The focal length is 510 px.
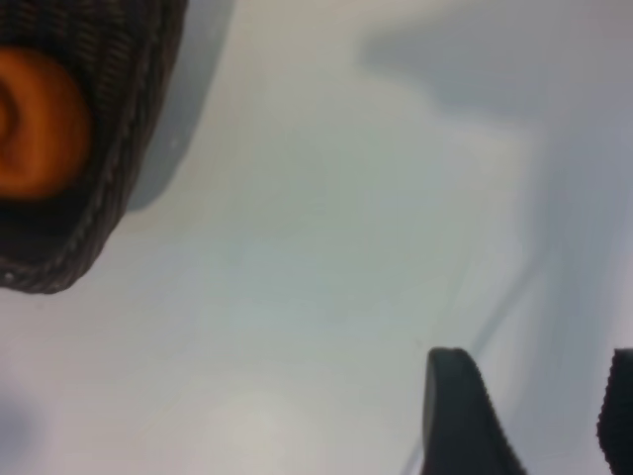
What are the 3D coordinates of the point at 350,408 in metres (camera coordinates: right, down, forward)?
(0.018, 0.105, 0.293)

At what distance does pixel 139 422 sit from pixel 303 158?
18.2 cm

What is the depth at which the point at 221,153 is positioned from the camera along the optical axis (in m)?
0.293

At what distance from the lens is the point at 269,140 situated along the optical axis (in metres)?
0.291

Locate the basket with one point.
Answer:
(124, 159)

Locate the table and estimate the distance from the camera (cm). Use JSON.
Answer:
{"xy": [316, 248], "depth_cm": 29.2}

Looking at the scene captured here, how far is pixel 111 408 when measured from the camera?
0.303 m

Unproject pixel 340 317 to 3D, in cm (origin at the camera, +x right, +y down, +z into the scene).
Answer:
(1.2, 5.2, 29.2)

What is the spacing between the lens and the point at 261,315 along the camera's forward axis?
0.971ft

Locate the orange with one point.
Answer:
(40, 123)

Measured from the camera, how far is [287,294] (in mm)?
294

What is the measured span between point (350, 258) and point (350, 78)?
0.102 meters

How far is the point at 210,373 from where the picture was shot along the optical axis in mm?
298

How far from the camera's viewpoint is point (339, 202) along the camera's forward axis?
29.0 cm

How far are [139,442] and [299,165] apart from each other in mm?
188

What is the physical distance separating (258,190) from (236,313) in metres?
0.073

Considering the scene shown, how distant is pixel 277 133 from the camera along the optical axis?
291 mm
